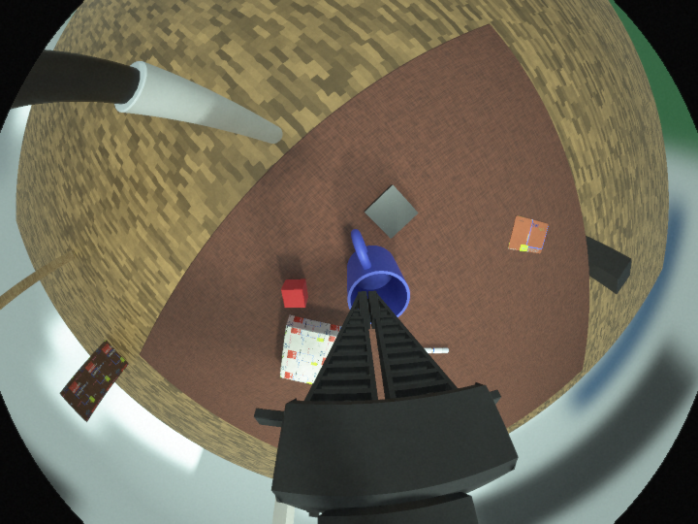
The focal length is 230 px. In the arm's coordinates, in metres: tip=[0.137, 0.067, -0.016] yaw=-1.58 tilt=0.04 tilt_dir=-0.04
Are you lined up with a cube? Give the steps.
Cube: pixel (295, 293)
Spot straight below the gripper: (363, 275)
Error right in the image ≈ -0.085 m
Error up in the image ≈ -0.048 m
Image right, in the arm's axes = (cos(yaw), sin(yaw)) = (cos(-1.58), sin(-1.58)) = (-0.009, -1.000)
Image up, in the arm's axes = (-sin(yaw), cos(yaw)) = (1.000, -0.009)
Move = error right × image right + error up × image up = -0.085 × (-0.009, -1.000) + (-0.048) × (1.000, -0.009) = (-0.047, 0.085) m
Target = tip + move = (0.137, 0.067) + (-0.047, 0.085) = (0.090, 0.152) m
Distance to move = √((-0.047)² + 0.085²) = 0.097 m
Lined up (within 0.02 m)? 0.097 ≥ 0.02, so no
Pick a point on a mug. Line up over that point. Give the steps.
Mug: pixel (377, 281)
Spot straight below the gripper: (363, 275)
Error right in the image ≈ 0.024 m
Error up in the image ≈ -0.047 m
Image right, in the arm's axes = (cos(yaw), sin(yaw)) = (cos(-1.58), sin(-1.58)) = (-0.009, -1.000)
Image up, in the arm's axes = (-sin(yaw), cos(yaw)) = (1.000, -0.009)
Move = error right × image right + error up × image up = 0.024 × (-0.009, -1.000) + (-0.047) × (1.000, -0.009) = (-0.047, -0.024) m
Target = tip + move = (0.137, 0.067) + (-0.047, -0.024) = (0.090, 0.043) m
Distance to move = √((-0.047)² + (-0.024)²) = 0.053 m
Already lined up (within 0.02 m)? 0.053 ≥ 0.02, so no
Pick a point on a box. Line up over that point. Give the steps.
Box: pixel (305, 347)
Spot straight below the gripper: (363, 275)
Error right in the image ≈ -0.083 m
Error up in the image ≈ -0.146 m
Image right, in the arm's axes = (cos(yaw), sin(yaw)) = (cos(-1.58), sin(-1.58)) = (-0.009, -1.000)
Image up, in the arm's axes = (-sin(yaw), cos(yaw)) = (1.000, -0.009)
Move = error right × image right + error up × image up = -0.083 × (-0.009, -1.000) + (-0.146) × (1.000, -0.009) = (-0.145, 0.084) m
Target = tip + move = (0.137, 0.067) + (-0.145, 0.084) = (-0.008, 0.151) m
Distance to move = √((-0.145)² + 0.084²) = 0.168 m
Already lined up (within 0.02 m)? 0.168 ≥ 0.02, so no
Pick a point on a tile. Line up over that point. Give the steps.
Tile: pixel (391, 211)
Spot straight below the gripper: (363, 275)
Error right in the image ≈ 0.039 m
Error up in the image ≈ 0.051 m
Image right, in the arm's axes = (cos(yaw), sin(yaw)) = (cos(-1.58), sin(-1.58)) = (-0.009, -1.000)
Image up, in the arm's axes = (-sin(yaw), cos(yaw)) = (1.000, -0.009)
Move = error right × image right + error up × image up = 0.039 × (-0.009, -1.000) + 0.051 × (1.000, -0.009) = (0.051, -0.039) m
Target = tip + move = (0.137, 0.067) + (0.051, -0.039) = (0.188, 0.028) m
Distance to move = √(0.051² + (-0.039)²) = 0.064 m
Already lined up (within 0.02 m)? 0.064 ≥ 0.02, so no
